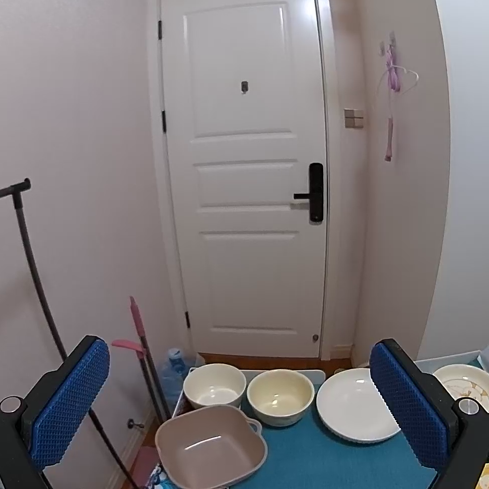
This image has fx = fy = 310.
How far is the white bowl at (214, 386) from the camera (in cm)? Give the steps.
Real size ~ 13.5 cm
Edge pixels: (182, 387), (246, 383)
Size in the image = sqrt((246 - 182)**2 + (387 - 383)**2) = 64 px
Distance = focal length * real size / size in the image = 310 * 13.5 / 64 = 65.4 cm
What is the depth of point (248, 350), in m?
1.69
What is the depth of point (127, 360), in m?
1.15
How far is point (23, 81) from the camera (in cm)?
54.9
